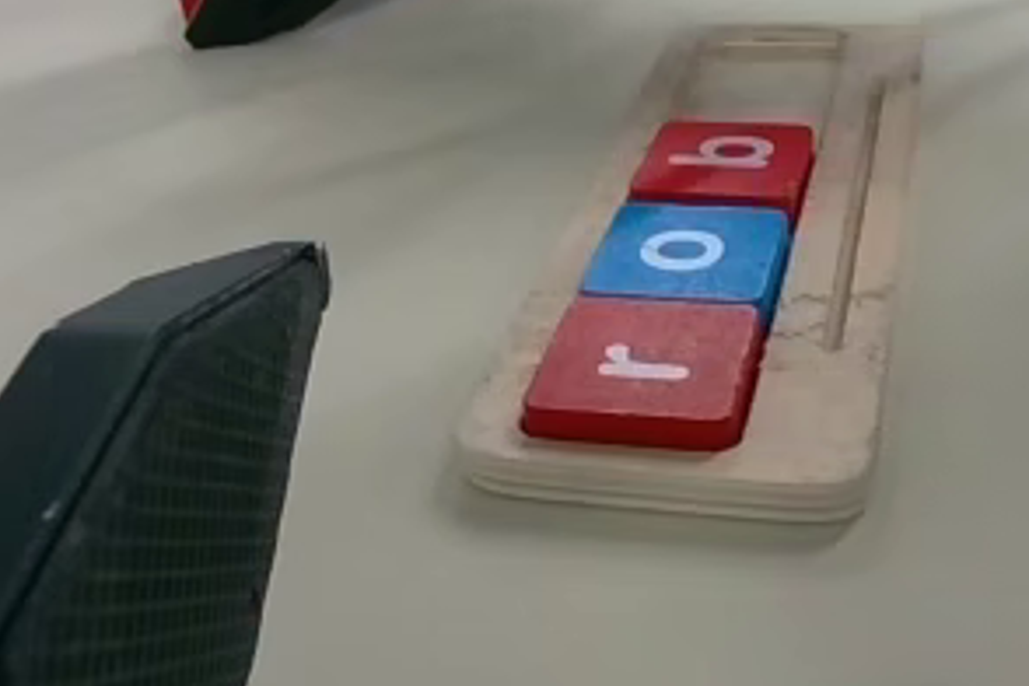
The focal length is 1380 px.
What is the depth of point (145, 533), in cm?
6.8
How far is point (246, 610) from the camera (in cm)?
8.4
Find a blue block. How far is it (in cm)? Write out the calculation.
Pixel: (722, 257)
Edge pixels: (602, 242), (786, 266)
Size in the image = √((786 − 602)² + (266 − 242)²) = 186 px
Real size ≈ 3.1 cm
Depth = focal length × real size ÷ size in the image = 1380 × 3.1 ÷ 186 = 23.0 cm
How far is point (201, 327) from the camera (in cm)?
7.6
